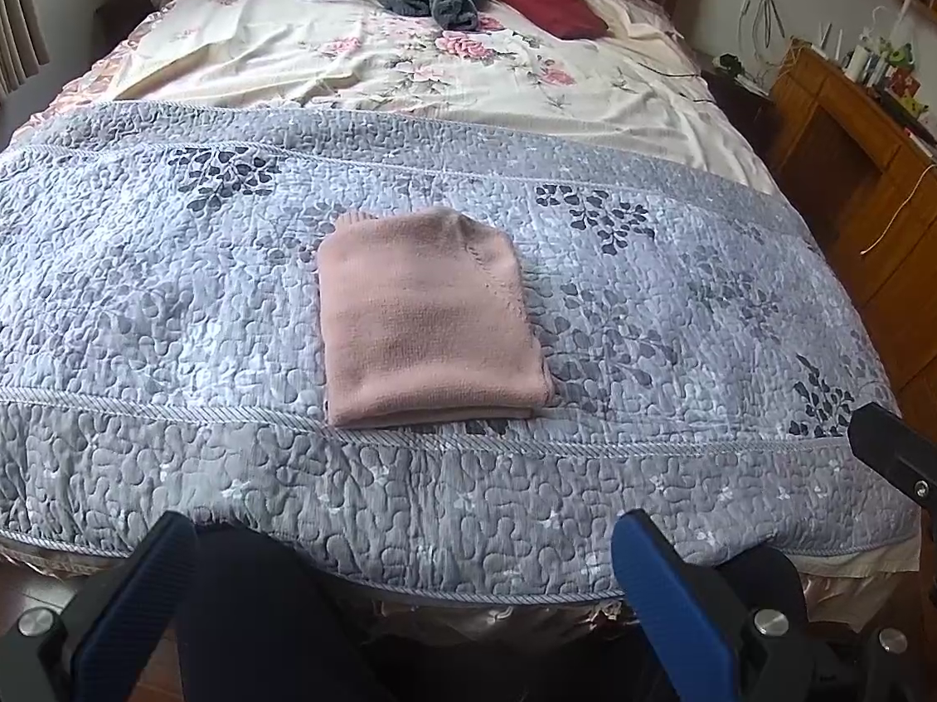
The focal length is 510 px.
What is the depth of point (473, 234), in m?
0.61
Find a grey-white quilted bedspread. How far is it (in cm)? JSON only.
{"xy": [99, 347], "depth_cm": 49.0}
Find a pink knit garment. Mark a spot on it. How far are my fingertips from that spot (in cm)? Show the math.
Where the fingertips would meet: pixel (402, 511), depth ≈ 13.1 cm
Pink knit garment: pixel (422, 307), depth ≈ 52.0 cm
Forward = object depth − fingertip depth = 52.0 − 13.1 = 38.9 cm
Right of the fingertips ≈ 1.9 cm
Down from the fingertips ≈ -10.8 cm
Straight-line distance = √(forward² + right² + down²) = √(38.9² + 1.9² + (-10.8)²) = 40.4 cm
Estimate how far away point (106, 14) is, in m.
1.39
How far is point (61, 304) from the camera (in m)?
0.52
